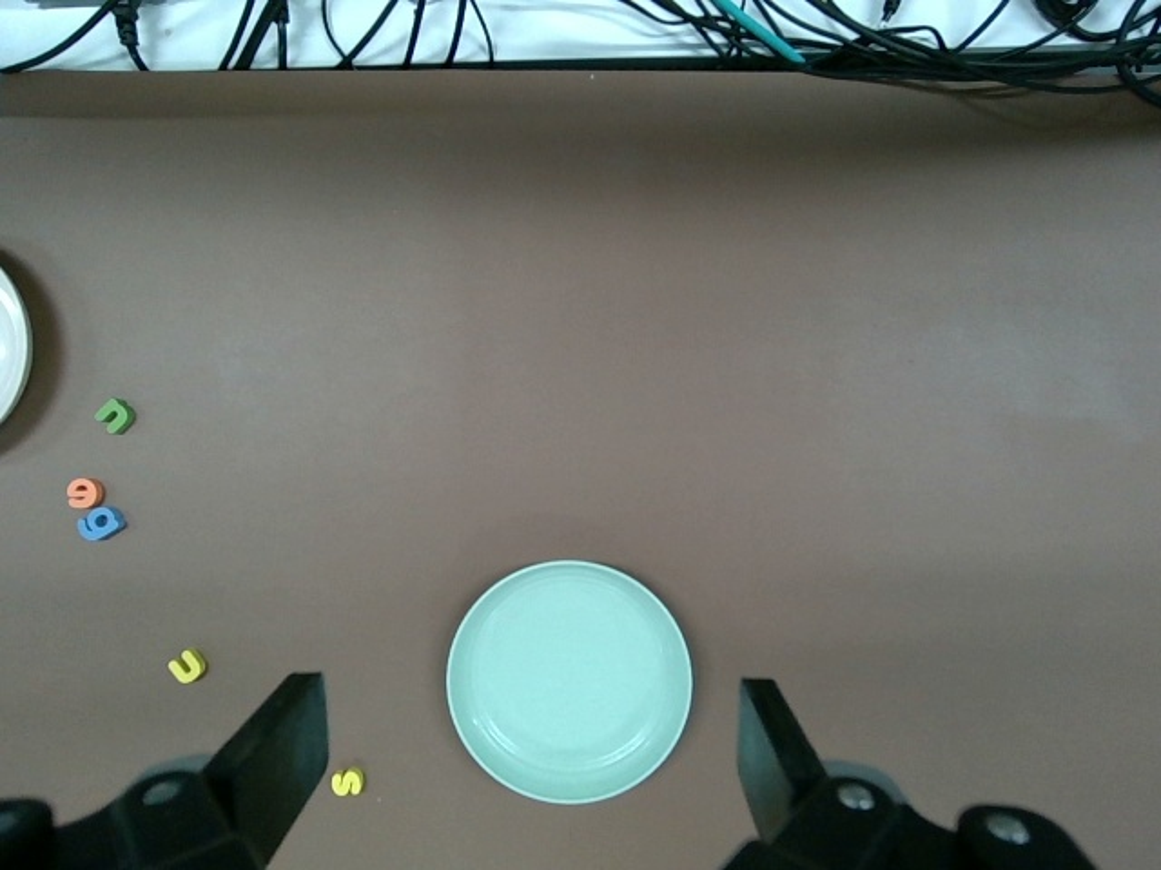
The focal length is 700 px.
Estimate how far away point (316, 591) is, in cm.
59.4
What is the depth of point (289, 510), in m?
0.595
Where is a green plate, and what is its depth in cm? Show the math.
Location: (570, 671)
Edge pixels: (447, 682), (692, 682)
Apparent size = 692 - 447 = 245 px
True size ≈ 19.8 cm
Distance = focal length * true size / apparent size = 700 * 19.8 / 245 = 56.6 cm
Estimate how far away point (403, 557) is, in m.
0.592
